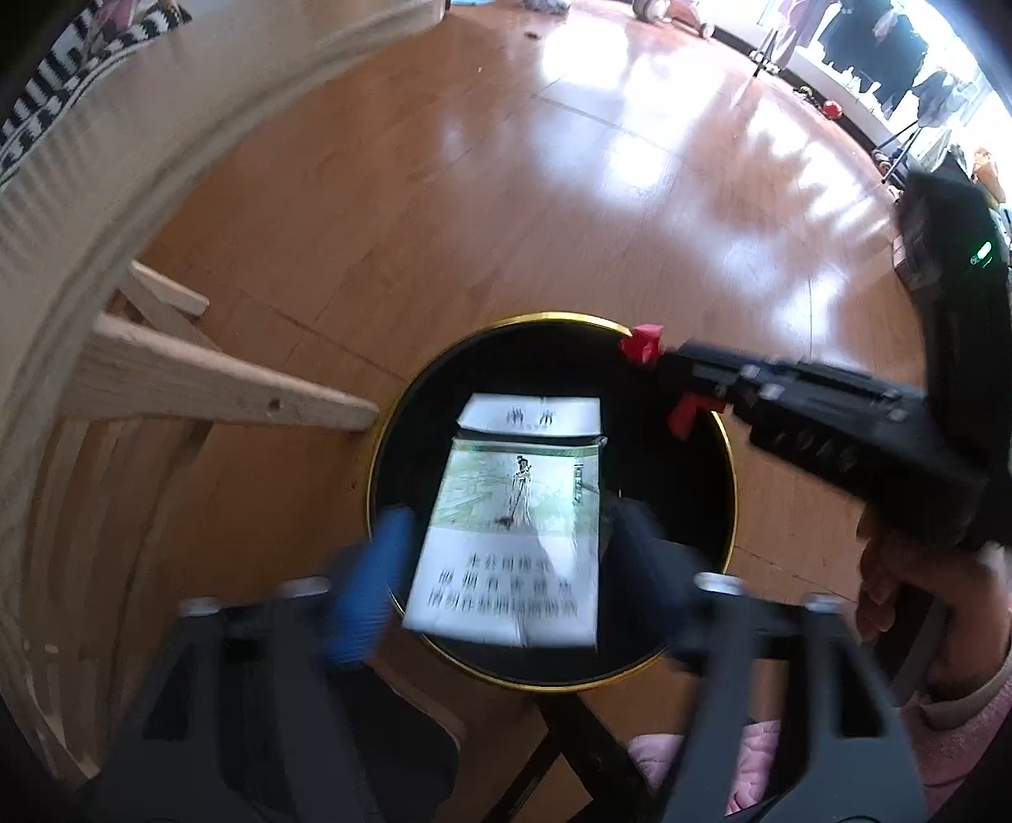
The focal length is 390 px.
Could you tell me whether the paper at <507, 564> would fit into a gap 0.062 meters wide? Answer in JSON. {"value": true}
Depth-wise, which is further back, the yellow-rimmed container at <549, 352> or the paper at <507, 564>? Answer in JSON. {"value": "yellow-rimmed container"}
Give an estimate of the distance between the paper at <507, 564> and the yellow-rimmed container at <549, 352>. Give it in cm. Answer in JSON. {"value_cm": 18}
